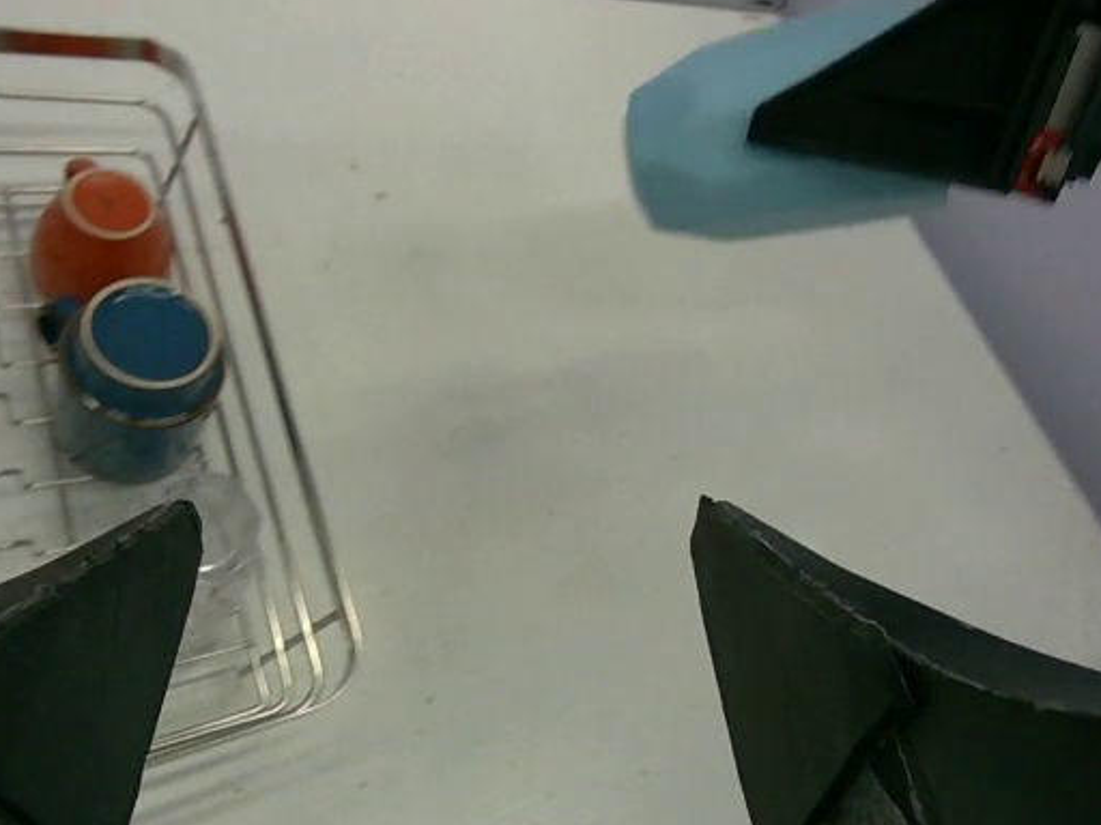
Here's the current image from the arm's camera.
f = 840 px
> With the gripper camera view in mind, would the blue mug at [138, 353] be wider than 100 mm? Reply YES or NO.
NO
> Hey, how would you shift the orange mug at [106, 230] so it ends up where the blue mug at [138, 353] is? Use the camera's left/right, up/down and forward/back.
right: 32 mm, down: 57 mm, back: 44 mm
